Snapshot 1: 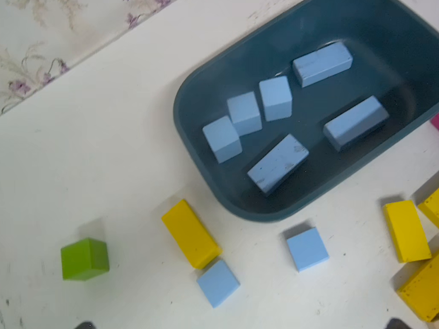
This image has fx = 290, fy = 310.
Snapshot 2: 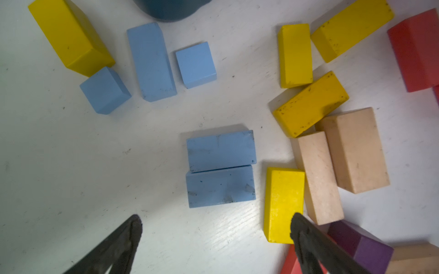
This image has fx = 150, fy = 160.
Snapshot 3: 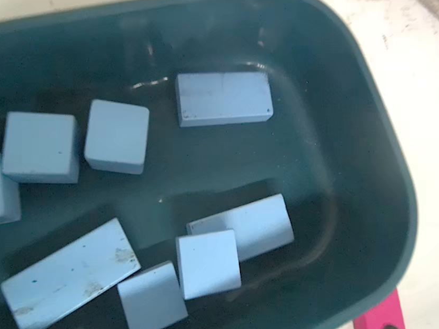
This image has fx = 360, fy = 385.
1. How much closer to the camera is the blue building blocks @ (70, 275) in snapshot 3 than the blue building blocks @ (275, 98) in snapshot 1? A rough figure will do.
121 mm
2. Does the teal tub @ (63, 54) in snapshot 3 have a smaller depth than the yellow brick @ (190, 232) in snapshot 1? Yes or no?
yes
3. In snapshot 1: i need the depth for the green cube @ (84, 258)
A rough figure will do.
around 272 mm
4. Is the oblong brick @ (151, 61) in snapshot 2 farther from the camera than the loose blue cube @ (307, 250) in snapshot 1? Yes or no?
no
